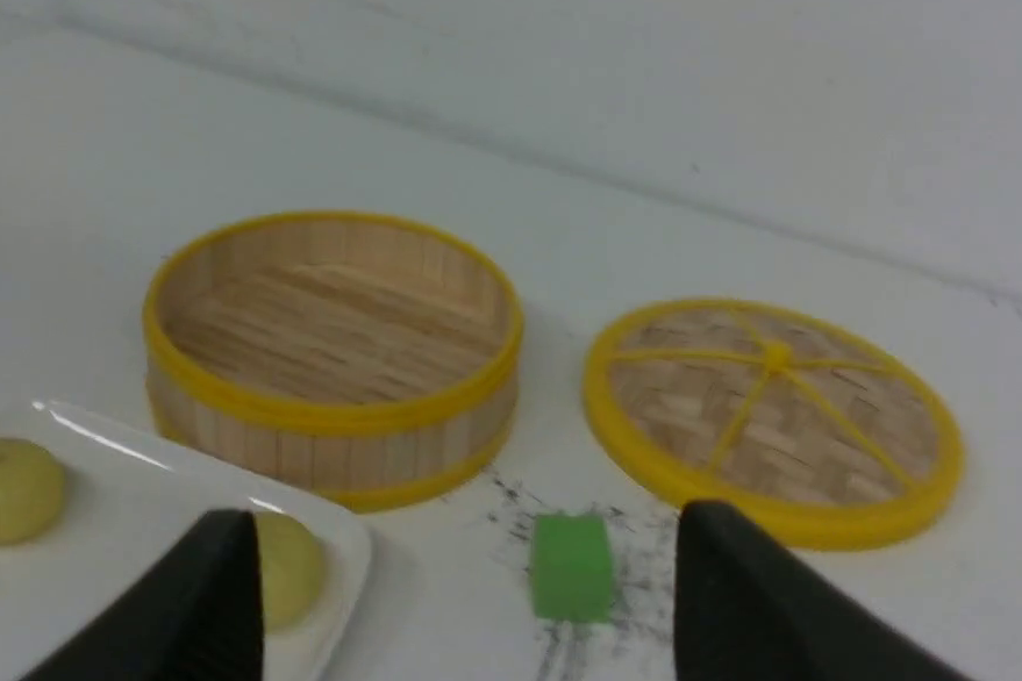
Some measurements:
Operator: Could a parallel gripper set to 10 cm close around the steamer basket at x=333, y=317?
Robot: No.
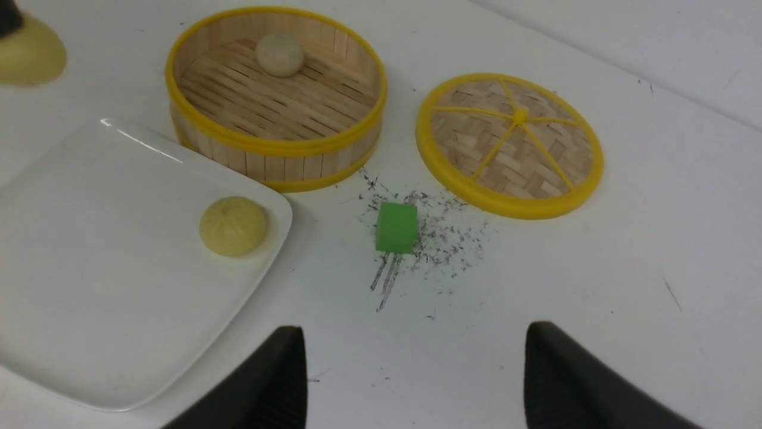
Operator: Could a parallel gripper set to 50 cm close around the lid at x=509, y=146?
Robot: Yes.
